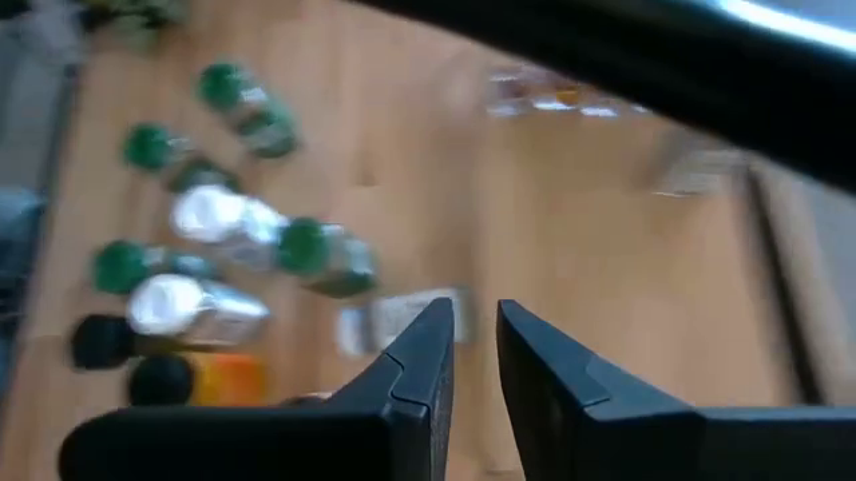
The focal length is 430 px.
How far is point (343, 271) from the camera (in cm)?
32.8
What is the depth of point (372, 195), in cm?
43.1
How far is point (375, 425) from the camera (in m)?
0.034
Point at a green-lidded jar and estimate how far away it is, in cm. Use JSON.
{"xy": [257, 115], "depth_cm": 39.7}
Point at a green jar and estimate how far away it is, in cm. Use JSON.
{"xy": [129, 261], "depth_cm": 33.5}
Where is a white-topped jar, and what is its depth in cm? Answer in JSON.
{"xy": [224, 219], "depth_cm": 33.3}
